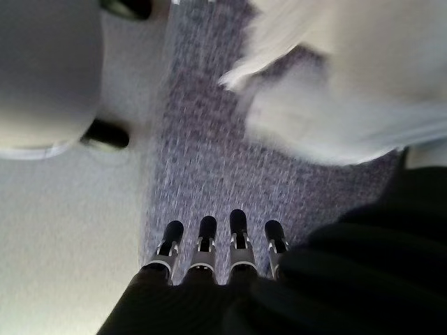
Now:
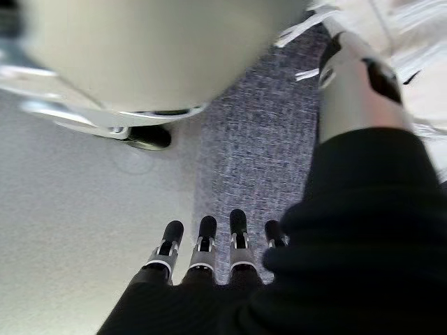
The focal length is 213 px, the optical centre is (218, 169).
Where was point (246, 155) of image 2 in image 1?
[184, 169]
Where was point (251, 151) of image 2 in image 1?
[189, 165]
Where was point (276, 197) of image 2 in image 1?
[213, 209]
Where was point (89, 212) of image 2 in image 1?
[31, 213]
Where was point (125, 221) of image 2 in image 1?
[72, 223]
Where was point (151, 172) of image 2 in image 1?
[104, 172]
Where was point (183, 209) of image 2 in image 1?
[136, 211]
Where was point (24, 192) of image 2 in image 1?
out of view
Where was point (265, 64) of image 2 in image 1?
[203, 85]
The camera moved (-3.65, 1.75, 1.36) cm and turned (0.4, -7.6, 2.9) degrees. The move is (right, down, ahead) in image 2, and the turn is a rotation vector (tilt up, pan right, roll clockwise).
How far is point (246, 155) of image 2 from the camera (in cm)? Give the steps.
Match in image 1: (184, 169)
Lens distortion: small
With the camera's turn undone = (184, 169) rotated by (-0.4, 7.6, -2.9) degrees = (213, 171)
Shift in x = 213 - 246 = -33 px
Pixels from centre = 213 - 218 = -5 px
Depth = (focal length * move right - pixels from centre * move ahead) / shift = (213 * (-3.65) - (-5) * 1.36) / (-33) = (-777.45 - (-6.8)) / (-33) = -770.65 / (-33) = 23.4 cm
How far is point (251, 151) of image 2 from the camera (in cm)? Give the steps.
Match in image 1: (189, 165)
Lens distortion: small
With the camera's turn undone = (189, 165) rotated by (-0.4, 7.6, -2.9) degrees = (217, 167)
Shift in x = 217 - 251 = -34 px
Pixels from centre = 217 - 218 = -1 px
Depth = (focal length * move right - pixels from centre * move ahead) / shift = (213 * (-3.65) - (-1) * 1.36) / (-34) = (-777.45 - (-1.36)) / (-34) = -776.09 / (-34) = 22.8 cm
